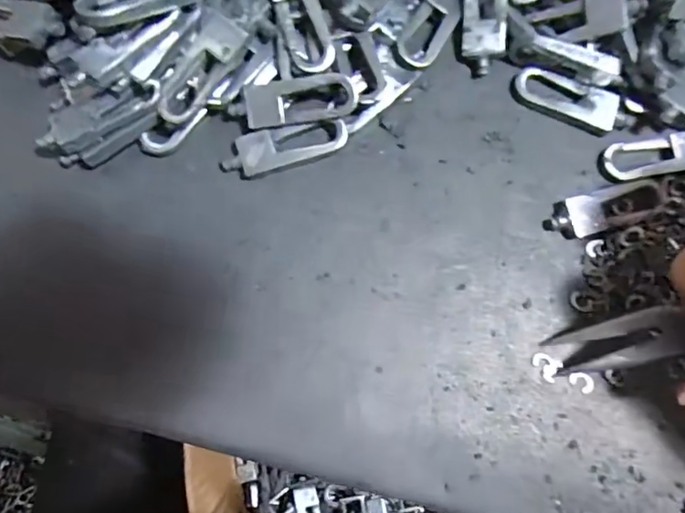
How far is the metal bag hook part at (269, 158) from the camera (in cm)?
19.3
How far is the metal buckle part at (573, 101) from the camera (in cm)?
20.3
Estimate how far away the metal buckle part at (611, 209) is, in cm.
19.7
